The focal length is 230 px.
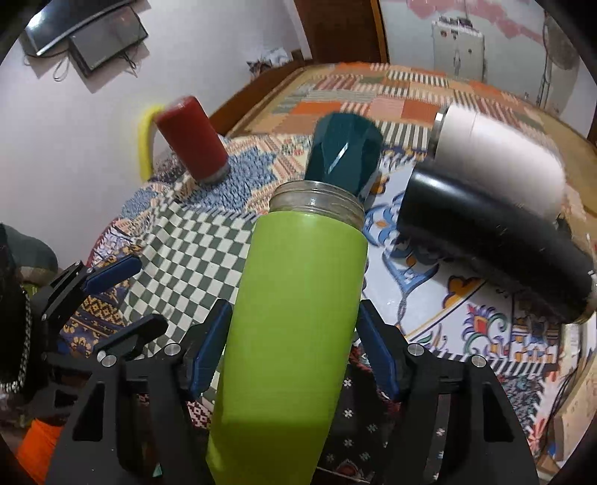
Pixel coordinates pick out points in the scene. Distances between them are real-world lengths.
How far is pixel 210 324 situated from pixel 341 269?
0.182ft

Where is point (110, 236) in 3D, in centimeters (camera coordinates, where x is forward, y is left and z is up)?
(40.9, 41.7, 2.5)

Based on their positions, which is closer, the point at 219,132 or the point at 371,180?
the point at 371,180

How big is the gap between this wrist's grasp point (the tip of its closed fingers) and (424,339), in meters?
0.095

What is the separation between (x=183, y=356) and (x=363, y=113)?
75.2 centimetres

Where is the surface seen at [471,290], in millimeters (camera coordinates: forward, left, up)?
(138, -140, -33)

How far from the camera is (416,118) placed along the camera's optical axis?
537 millimetres

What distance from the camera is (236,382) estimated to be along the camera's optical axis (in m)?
0.079

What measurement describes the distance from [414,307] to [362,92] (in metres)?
0.846

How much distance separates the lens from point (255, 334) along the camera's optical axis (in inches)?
3.10

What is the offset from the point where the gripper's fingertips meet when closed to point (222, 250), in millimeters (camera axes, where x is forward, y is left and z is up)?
(99, 72, 34)

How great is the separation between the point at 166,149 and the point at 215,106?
1.619 feet

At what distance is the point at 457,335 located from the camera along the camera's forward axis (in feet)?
0.411

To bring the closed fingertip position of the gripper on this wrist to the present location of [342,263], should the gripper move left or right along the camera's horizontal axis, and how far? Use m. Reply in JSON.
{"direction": "right", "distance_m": 0.019}

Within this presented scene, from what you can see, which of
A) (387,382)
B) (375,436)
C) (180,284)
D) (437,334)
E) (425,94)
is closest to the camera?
(387,382)

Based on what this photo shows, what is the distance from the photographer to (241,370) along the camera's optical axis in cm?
7.9

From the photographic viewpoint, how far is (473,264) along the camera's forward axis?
0.125 m

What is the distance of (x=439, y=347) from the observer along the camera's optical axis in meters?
0.126

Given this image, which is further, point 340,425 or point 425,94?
point 425,94

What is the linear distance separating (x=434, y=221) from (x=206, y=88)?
161.4cm

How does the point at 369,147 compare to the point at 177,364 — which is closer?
the point at 177,364

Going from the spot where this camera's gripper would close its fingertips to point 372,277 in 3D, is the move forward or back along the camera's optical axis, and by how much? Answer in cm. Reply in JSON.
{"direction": "forward", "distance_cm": 4.0}

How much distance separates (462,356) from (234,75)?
1.908 meters

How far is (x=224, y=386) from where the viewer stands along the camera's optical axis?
0.269 feet

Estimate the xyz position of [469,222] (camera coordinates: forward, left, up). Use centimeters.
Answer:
(11.2, -11.1, 1.6)

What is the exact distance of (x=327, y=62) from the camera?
1973 mm

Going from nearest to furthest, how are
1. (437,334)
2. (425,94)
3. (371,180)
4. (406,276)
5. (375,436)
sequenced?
(375,436) < (437,334) < (406,276) < (371,180) < (425,94)
